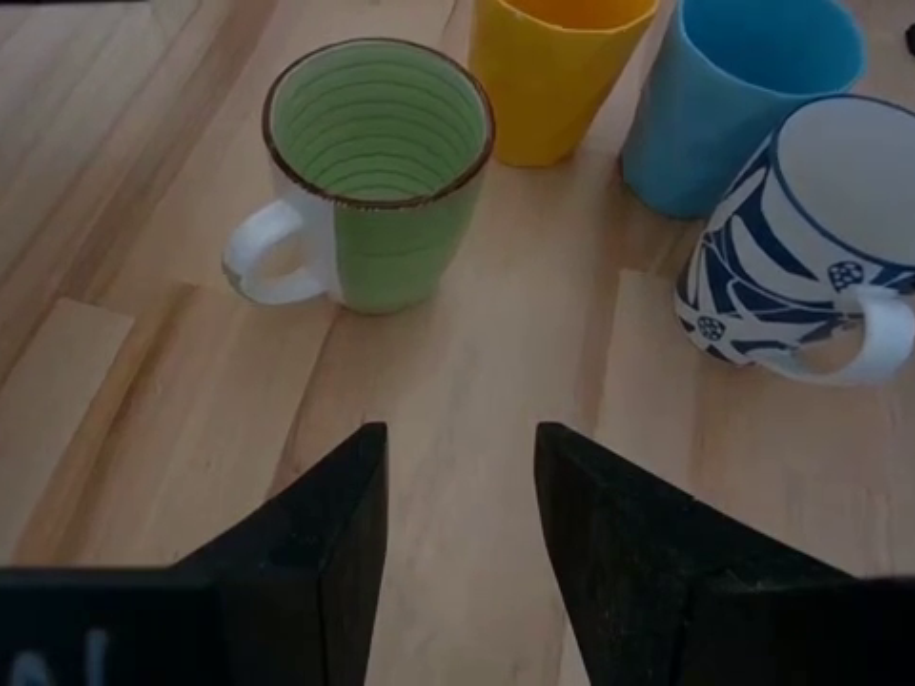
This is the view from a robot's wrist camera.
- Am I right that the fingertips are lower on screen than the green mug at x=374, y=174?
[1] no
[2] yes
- [2]
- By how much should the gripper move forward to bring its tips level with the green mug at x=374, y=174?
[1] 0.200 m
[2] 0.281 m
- [1]
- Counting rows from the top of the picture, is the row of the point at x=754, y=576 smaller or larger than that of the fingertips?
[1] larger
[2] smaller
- [1]
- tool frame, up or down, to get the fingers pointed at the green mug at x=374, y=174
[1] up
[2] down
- [1]
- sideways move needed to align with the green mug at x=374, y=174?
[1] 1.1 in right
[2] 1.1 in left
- [2]
